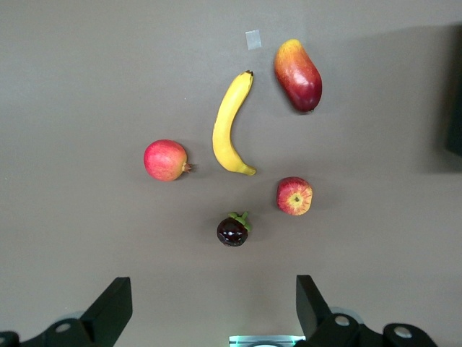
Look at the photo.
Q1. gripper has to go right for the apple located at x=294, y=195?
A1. yes

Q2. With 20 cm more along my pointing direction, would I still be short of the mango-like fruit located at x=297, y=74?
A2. yes

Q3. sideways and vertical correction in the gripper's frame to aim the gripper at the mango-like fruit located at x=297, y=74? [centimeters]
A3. It's 11.5 cm right and 20.3 cm up.

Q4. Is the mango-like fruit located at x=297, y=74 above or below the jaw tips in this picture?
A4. In the picture, the mango-like fruit located at x=297, y=74 is above the jaw tips.

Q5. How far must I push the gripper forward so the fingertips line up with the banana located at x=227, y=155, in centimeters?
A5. I'd say 35.9 cm.

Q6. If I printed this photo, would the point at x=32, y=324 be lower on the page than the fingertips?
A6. Yes.

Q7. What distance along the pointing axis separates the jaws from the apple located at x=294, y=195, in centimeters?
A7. The apple located at x=294, y=195: 33.7 cm.

